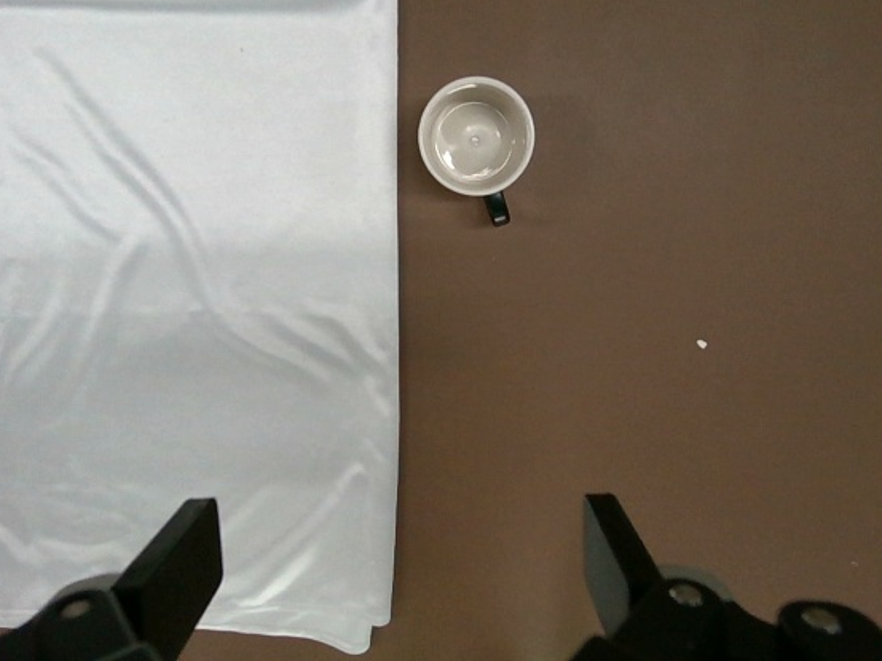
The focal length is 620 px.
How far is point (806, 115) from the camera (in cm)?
56.5
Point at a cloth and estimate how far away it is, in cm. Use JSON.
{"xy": [165, 182], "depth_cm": 60.1}
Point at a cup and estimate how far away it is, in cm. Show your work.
Pixel: (477, 133)
Edges: (457, 193), (494, 81)
Size in pixels = sqrt((494 - 457)**2 + (193 - 81)**2) = 118 px
True size ~ 10.4 cm
Distance from the camera = focal length * true size / size in pixels = 620 * 10.4 / 118 = 54.6 cm
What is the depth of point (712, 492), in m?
0.63
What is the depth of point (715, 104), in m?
0.57
